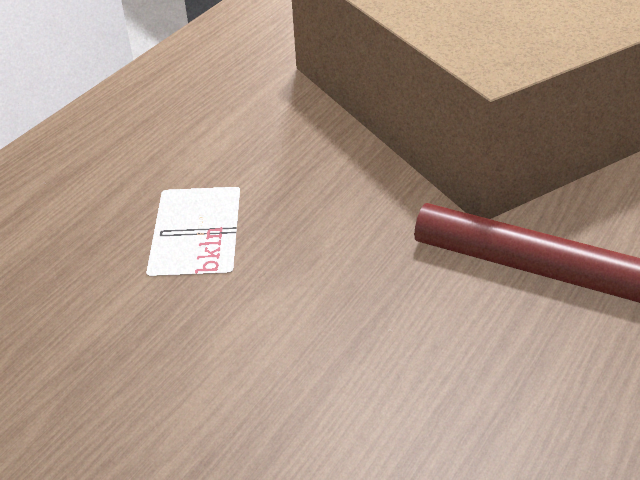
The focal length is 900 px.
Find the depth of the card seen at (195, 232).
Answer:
The camera is 586 mm from the card seen at (195, 232).
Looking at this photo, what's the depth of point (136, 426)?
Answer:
It's about 471 mm away.
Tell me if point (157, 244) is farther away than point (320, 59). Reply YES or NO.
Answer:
NO.
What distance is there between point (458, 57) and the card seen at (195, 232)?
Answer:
roughly 201 mm
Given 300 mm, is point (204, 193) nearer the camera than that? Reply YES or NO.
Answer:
NO.
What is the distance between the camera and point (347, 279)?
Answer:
I'd say 547 mm.
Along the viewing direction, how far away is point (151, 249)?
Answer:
It's 575 mm away.
